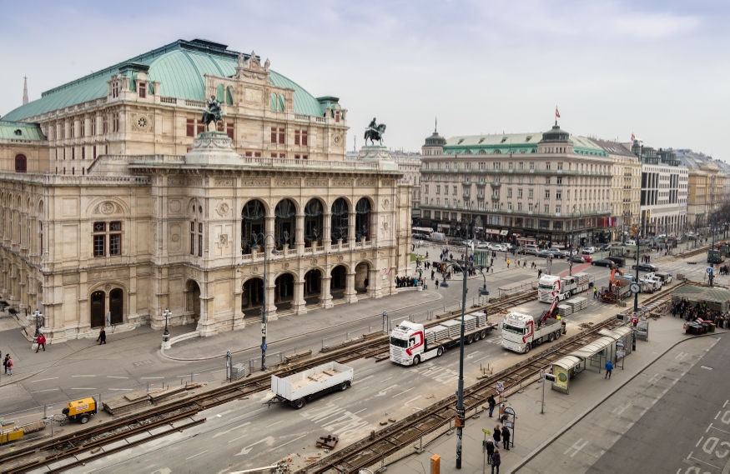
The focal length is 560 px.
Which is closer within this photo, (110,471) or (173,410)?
(110,471)

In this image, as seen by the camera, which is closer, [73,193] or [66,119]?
[73,193]

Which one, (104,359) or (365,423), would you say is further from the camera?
(104,359)

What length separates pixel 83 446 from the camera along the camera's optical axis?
99.1 feet

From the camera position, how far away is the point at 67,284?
4903 cm

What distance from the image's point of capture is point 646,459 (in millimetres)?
29547

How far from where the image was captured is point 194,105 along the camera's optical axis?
61188 mm

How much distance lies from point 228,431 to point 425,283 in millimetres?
46142

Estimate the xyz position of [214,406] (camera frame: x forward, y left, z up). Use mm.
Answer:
(36094, 9724, -10967)

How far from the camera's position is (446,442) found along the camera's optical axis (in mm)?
31078

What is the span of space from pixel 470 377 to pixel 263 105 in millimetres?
40864

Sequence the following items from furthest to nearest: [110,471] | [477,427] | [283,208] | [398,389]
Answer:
[283,208] > [398,389] > [477,427] > [110,471]

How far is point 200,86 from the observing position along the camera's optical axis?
210 feet

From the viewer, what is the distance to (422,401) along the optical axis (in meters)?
36.9

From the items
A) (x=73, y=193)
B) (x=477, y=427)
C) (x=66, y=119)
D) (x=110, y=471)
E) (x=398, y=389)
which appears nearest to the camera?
(x=110, y=471)

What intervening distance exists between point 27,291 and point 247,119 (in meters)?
28.9

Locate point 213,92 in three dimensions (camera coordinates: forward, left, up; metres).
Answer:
(62.50, 16.93, 16.18)

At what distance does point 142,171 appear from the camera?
54719 millimetres

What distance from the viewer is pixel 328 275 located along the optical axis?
61.9 meters

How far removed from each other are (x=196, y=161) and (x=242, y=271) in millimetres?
11366

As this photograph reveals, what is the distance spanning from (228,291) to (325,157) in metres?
26.6

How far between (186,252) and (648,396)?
41363mm

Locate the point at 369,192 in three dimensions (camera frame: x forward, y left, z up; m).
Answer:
(66.00, -0.49, 5.33)
